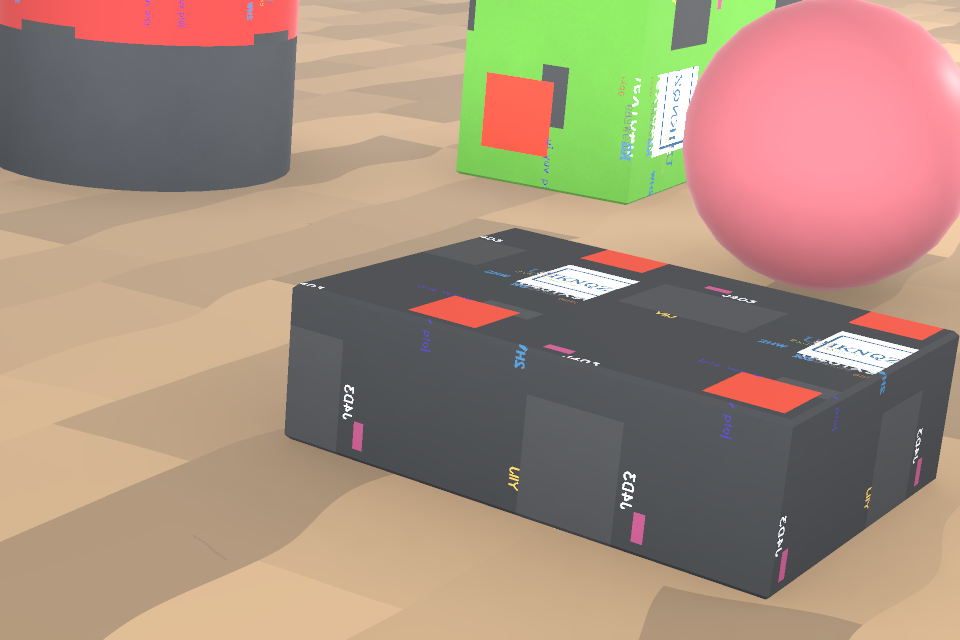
**Measure how far the box at pixel (624, 399) and the point at (639, 160) are from each other. Reply in plain English.**
It comes to 25.9 centimetres.

**Along the viewing direction, how far away is the ball at pixel (826, 144)? Reply in plain English.**
Around 39.7 centimetres.

**Which sits further from the lens, the point at (282, 125) or the box at pixel (624, 399)? Reply in plain English.**
The point at (282, 125) is more distant.

**Tell which is farther away: the point at (462, 457) or the point at (639, 160). Reply in plain English.**
The point at (639, 160) is the farther one.

**What distance separates the point at (472, 479) from the camera? Reply in plain English.**
Close to 28.3 centimetres.

**What's the camera depth reading for the point at (677, 185)? Reply in plain English.**
Close to 55.0 centimetres.

**Find which of the point at (487, 76) and the point at (508, 437) lies farther from the camera. Reply in plain English.**
Probably the point at (487, 76).

